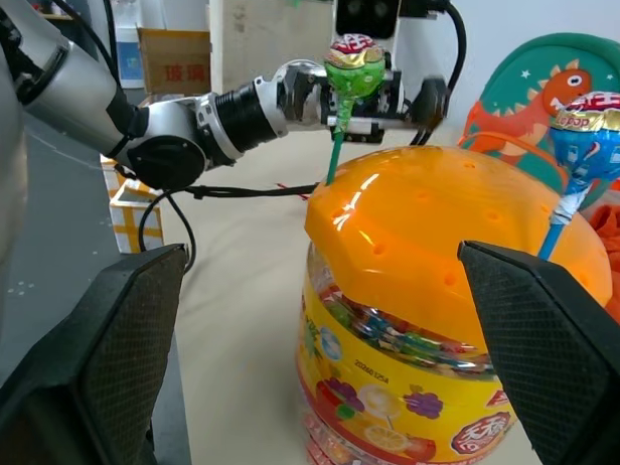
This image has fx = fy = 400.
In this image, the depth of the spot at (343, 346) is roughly 193 mm.
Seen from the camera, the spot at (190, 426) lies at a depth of 307 mm.
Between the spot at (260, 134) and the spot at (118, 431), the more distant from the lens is the spot at (260, 134).
